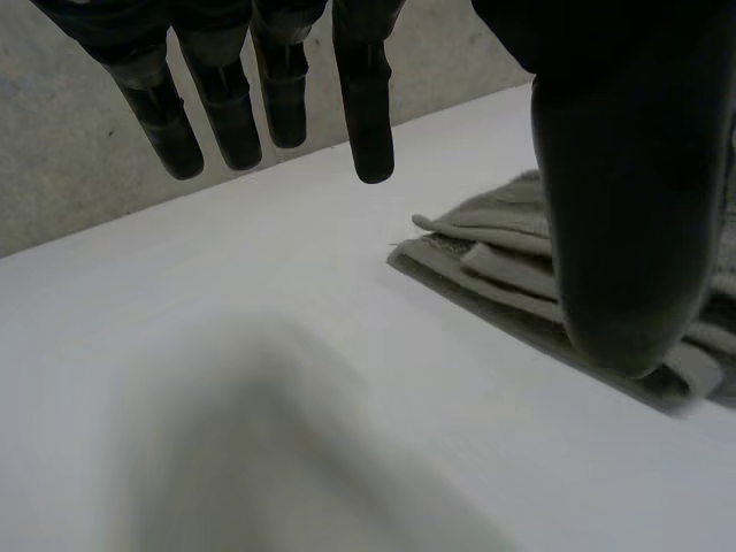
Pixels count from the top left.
From the camera, how far is the surface at (x=649, y=498)? I need it in centimeters. Roughly is fine. Answer in a sentence.
The distance from the camera to the surface at (x=649, y=498) is 19 cm.
Which is closer: the surface at (x=642, y=438), the surface at (x=162, y=322)? Answer in a sentence.
Of the surface at (x=642, y=438) and the surface at (x=162, y=322), the camera is closer to the surface at (x=642, y=438).
I'm trying to tell which is farther from the camera, the surface at (x=117, y=468) or the surface at (x=273, y=208). Answer in a sentence.
Measured from the camera, the farther of the surface at (x=117, y=468) and the surface at (x=273, y=208) is the surface at (x=273, y=208).
